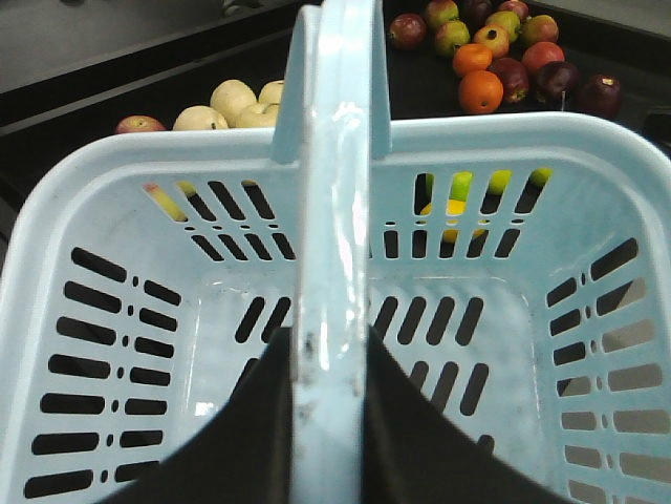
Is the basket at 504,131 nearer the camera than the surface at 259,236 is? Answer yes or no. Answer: Yes
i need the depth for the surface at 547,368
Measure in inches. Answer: 11.5 in
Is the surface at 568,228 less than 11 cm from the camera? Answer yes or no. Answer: No
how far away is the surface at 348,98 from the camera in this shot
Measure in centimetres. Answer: 10.8 cm
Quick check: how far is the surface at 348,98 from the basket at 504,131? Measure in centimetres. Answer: 12.4 cm
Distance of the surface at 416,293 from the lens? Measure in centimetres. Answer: 33.5 cm
